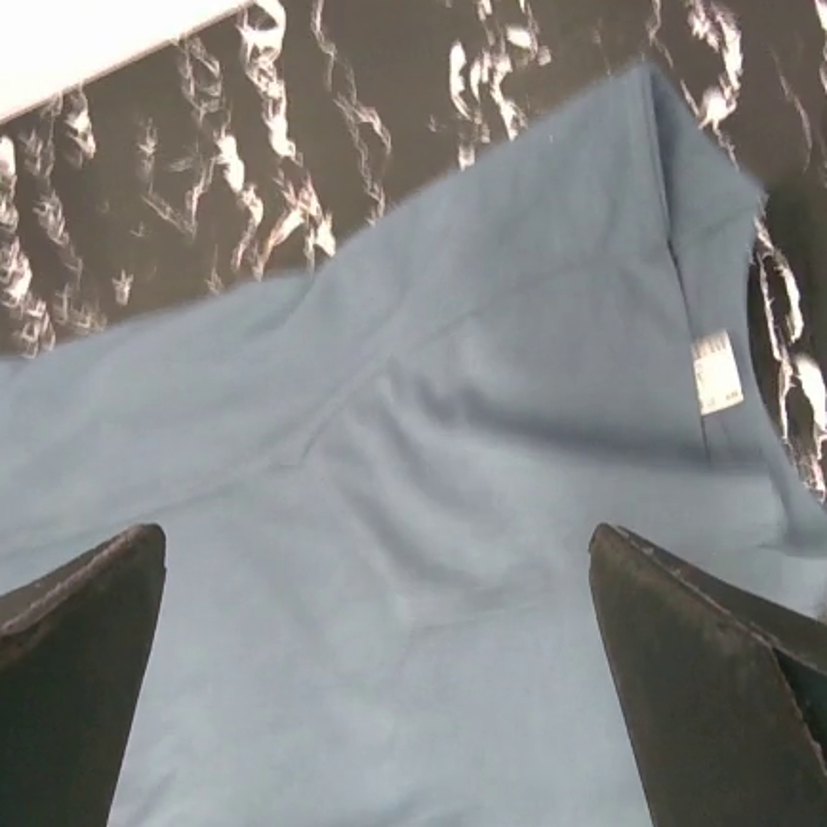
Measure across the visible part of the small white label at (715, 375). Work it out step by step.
Real size ≈ 3.4 cm
Edge pixels: (706, 337), (723, 407)
Size in the image = √((723 − 706)² + (407 − 337)²) = 72 px
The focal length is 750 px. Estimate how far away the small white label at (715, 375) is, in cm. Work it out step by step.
Depth = focal length × real size / size in the image = 750 × 3.4 / 72 = 35.4 cm
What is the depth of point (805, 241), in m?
0.338
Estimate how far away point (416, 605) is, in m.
0.413
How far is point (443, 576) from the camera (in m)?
0.407
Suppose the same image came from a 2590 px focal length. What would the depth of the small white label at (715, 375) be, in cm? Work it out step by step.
Depth = focal length × real size / size in the image = 2590 × 3.4 / 72 = 122.3 cm
